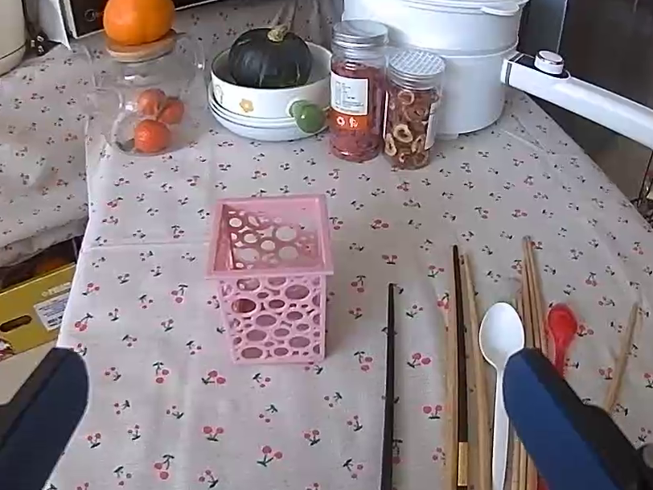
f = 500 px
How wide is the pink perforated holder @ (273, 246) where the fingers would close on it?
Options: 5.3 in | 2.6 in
2.6 in
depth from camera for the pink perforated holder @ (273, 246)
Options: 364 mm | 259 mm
364 mm
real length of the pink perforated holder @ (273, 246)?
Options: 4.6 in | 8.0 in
4.6 in
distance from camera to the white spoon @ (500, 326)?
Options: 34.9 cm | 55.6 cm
34.9 cm
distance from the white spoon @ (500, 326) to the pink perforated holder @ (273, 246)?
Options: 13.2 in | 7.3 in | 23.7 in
7.3 in
